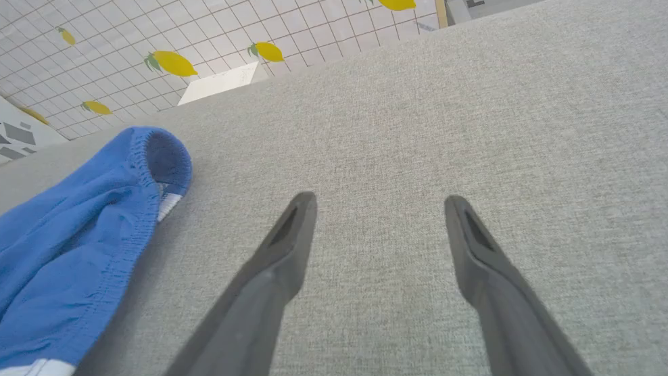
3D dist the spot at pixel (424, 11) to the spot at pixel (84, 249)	734 millimetres
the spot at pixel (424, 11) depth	699 millimetres
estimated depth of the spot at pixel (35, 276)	211 millimetres
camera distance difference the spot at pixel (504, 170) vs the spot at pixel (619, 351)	56 millimetres
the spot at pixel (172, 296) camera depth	199 millimetres
